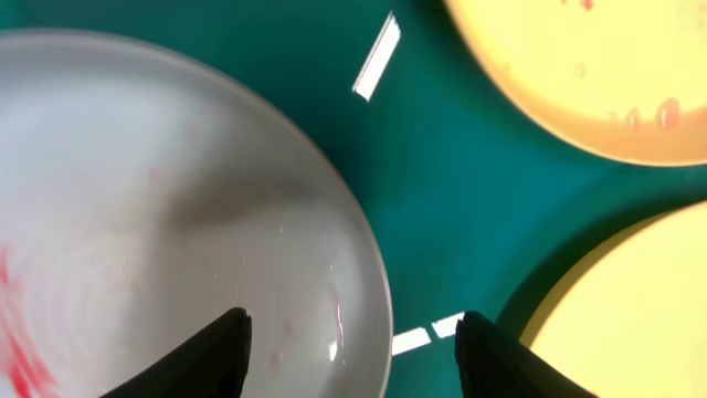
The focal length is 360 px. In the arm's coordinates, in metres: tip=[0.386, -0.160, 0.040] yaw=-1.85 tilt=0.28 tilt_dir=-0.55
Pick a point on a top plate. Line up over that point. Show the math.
Top plate: at (594, 62)
Going straight down, the gripper lands at: (344, 268)
Error right in the image ≈ 0.084 m
Error up in the image ≈ 0.075 m
Image right, in the arm's axes = (cos(yaw), sin(yaw)) = (cos(-1.85), sin(-1.85)) = (-0.276, -0.961)
Image up, in the arm's axes = (-sin(yaw), cos(yaw)) = (0.961, -0.276)
Move = error right · image right + error up · image up = 0.084 · (-0.276, -0.961) + 0.075 · (0.961, -0.276) = (0.049, -0.101) m
Target = tip + move = (0.386, -0.160) + (0.049, -0.101) = (0.435, -0.261) m
Length of the move = √(0.049² + (-0.101)²) = 0.112 m
Already lined up (within 0.02 m)? 0.112 ≥ 0.02, so no
